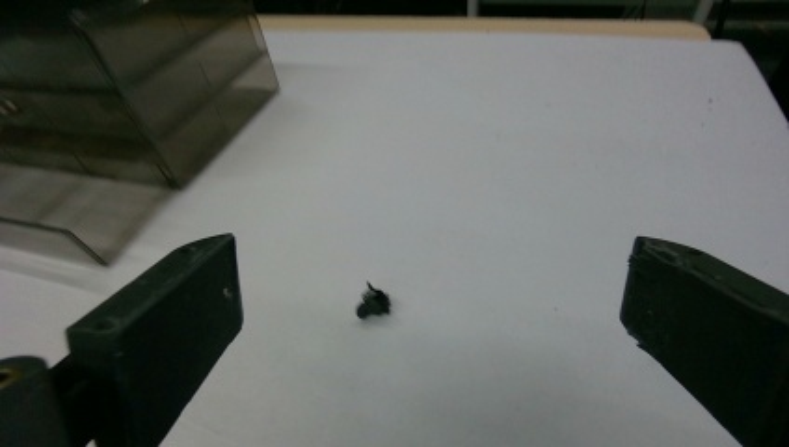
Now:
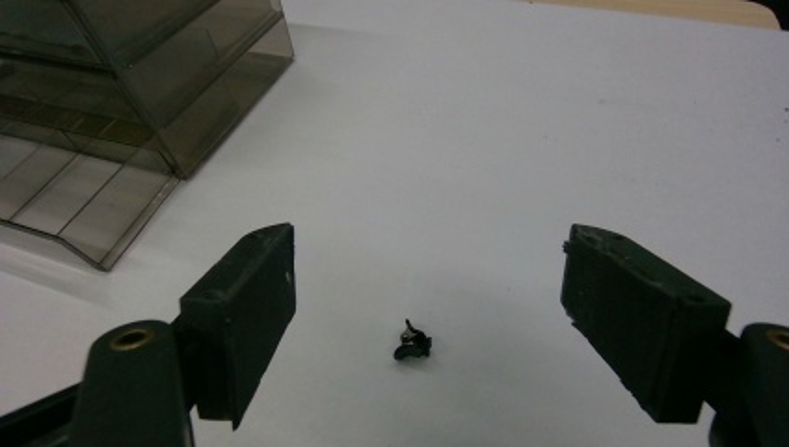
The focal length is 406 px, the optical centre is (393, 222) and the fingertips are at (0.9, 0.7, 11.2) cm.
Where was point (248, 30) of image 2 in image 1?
[237, 66]
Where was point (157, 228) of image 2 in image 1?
[154, 230]
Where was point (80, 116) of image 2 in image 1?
[90, 140]
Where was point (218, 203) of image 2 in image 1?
[209, 208]
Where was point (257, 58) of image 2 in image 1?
[245, 90]
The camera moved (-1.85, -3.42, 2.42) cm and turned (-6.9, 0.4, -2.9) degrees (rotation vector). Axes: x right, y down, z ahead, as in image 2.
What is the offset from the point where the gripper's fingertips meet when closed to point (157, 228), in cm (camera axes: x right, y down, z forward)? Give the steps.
Match in image 1: (154, 230)
Lens distortion: small
With the camera's turn undone = (154, 230) rotated by (6.9, -0.4, 2.9) degrees = (150, 169)
Disparity in y = 169 − 228 = -59 px
Pixels from centre = 169 − 222 = -53 px
Depth = (focal length × move down − pixels from centre × move ahead) ÷ disparity = (406 × (-3.42) − (-53) × 2.42) ÷ (-59) = (-1388.52 − (-128.26)) ÷ (-59) = -1260.26 ÷ (-59) = 21.4 cm
Right of the camera ≈ -12.6 cm
Down from the camera ≈ 0.3 cm
From the fingertips = (right, down, depth) − fingertips = (-12.6, 0.3, 21.4) − (0.9, 0.7, 11.2) = (-13.5, -0.4, 10.2) cm
Between the fingers? no
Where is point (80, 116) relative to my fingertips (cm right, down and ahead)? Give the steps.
Match in image 1: (90, 140)
Lens distortion: small
With the camera's turn undone = (90, 140) rotated by (6.9, -0.4, 2.9) degrees = (81, 71)
Disparity in y = 71 − 116 = -45 px
Pixels from centre = 71 − 222 = -151 px
Depth = (focal length × move down − pixels from centre × move ahead) ÷ disparity = (406 × (-3.42) − (-151) × 2.42) ÷ (-45) = (-1388.52 − (-365.42)) ÷ (-45) = -1023.1 ÷ (-45) = 22.7 cm
Right of the camera ≈ -17.7 cm
Down from the camera ≈ -6.0 cm
From the fingertips = (right, down, depth) − fingertips = (-17.7, -6.0, 22.7) − (0.9, 0.7, 11.2) = (-18.6, -6.7, 11.5) cm
Between the fingers? no
